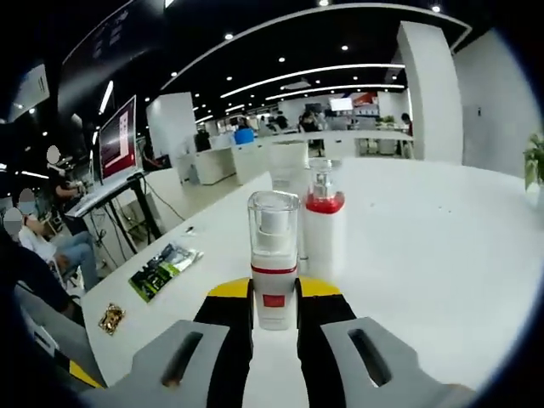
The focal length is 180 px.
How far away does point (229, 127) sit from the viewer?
496.0 centimetres

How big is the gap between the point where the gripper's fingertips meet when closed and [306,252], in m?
0.093

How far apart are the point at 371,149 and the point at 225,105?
14.684 ft

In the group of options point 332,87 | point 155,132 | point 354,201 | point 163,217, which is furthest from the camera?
point 332,87

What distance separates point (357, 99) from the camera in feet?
15.107

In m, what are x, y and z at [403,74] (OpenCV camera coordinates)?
(3.835, -3.746, 3.255)

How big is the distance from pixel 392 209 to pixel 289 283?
37.9cm

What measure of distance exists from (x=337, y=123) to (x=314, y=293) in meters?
4.959

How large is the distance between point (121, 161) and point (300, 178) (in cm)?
58.0

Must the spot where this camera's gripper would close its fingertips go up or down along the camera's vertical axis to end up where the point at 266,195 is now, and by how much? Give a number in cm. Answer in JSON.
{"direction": "up", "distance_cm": 5.8}

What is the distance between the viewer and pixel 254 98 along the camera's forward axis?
16.601 feet

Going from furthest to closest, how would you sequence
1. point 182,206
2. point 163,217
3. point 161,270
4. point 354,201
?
1. point 182,206
2. point 163,217
3. point 354,201
4. point 161,270

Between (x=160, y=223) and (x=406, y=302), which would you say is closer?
(x=406, y=302)

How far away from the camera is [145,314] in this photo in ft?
0.618

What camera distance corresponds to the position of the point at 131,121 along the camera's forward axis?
37.3cm

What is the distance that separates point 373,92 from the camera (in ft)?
14.210

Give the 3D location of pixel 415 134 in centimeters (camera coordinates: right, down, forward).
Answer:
(206.5, -96.4, 189.4)

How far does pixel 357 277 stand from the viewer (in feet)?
0.725

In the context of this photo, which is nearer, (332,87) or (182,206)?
(182,206)

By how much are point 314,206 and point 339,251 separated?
0.221ft

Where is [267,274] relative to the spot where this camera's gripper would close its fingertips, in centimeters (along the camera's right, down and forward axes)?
(-1.5, -1.2, -2.8)

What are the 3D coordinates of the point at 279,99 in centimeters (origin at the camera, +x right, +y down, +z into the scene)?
(16.7, -319.0, 500.9)

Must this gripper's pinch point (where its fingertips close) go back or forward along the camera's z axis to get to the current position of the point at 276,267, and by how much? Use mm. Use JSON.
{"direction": "back", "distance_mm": 30}

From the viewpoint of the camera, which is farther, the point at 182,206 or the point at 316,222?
the point at 182,206

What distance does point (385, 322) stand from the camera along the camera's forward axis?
5.61 inches

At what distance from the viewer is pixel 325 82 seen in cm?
463.9

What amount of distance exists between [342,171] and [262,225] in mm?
675
